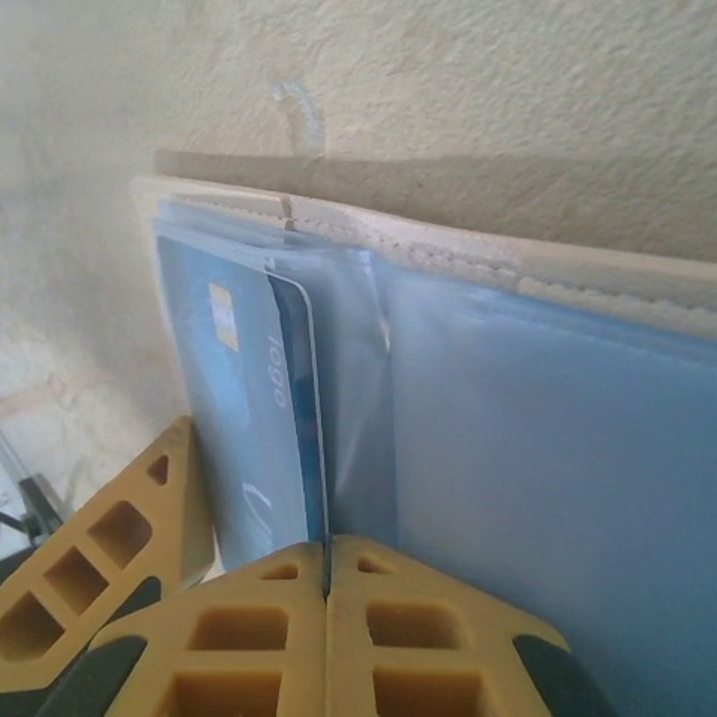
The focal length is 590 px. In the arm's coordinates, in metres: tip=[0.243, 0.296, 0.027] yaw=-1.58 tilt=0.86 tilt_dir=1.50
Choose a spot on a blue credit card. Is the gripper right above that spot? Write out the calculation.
Blue credit card: pixel (242, 321)
Where the gripper would land: (405, 521)
Error right in the image ≈ -0.023 m
Error up in the image ≈ 0.035 m
Image right, in the arm's axes = (cos(yaw), sin(yaw)) = (cos(-1.58), sin(-1.58)) = (-0.009, -1.000)
Image up, in the arm's axes = (-sin(yaw), cos(yaw)) = (1.000, -0.009)
Move = error right * image right + error up * image up = -0.023 * (-0.009, -1.000) + 0.035 * (1.000, -0.009) = (0.035, 0.023) m
Goal = tip + move = (0.243, 0.296) + (0.035, 0.023) = (0.278, 0.319) m
Length of the move = sqrt(0.035^2 + 0.023^2) = 0.042 m
Lined up (within 0.02 m)? 0.042 >= 0.02, so no
